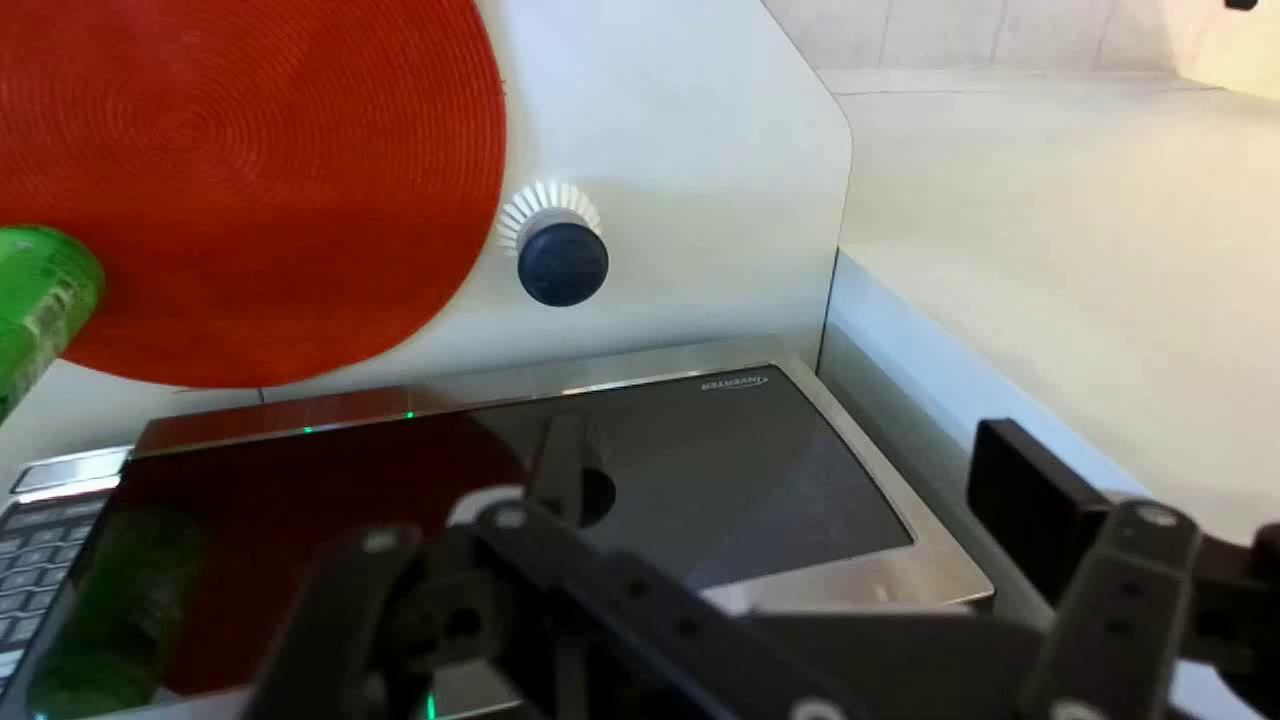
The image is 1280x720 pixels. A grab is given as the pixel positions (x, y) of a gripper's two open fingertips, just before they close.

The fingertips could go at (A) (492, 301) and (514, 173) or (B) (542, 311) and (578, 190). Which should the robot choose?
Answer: B

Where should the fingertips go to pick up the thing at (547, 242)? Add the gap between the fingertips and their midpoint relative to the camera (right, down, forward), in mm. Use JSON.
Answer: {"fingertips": [[502, 274], [613, 230]], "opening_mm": 79, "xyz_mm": [-56, -74, 486]}

